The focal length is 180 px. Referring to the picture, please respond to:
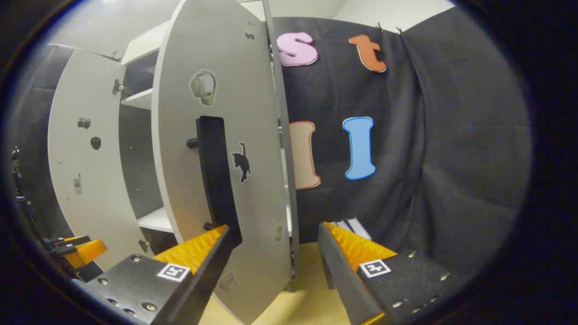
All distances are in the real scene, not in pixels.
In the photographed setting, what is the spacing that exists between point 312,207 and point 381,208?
37.3 centimetres

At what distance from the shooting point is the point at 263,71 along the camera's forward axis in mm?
300

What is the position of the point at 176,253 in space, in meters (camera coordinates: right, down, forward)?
(-0.072, 0.071, 0.084)

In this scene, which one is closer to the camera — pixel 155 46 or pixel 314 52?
pixel 155 46

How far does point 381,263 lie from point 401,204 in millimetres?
939

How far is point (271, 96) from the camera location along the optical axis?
32.9cm

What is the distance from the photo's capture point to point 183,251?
89mm

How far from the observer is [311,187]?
0.756 meters

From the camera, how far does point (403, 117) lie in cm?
71.3

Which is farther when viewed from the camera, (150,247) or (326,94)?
(326,94)

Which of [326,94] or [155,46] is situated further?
[326,94]

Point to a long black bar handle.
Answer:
(216,172)

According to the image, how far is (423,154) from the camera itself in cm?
72.2

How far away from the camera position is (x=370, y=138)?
738 millimetres

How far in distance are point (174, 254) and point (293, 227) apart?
1.068ft

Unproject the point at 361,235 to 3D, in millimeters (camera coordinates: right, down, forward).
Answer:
(221, 248, 454)

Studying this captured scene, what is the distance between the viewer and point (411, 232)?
0.798 metres

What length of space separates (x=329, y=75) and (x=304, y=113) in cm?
24.4
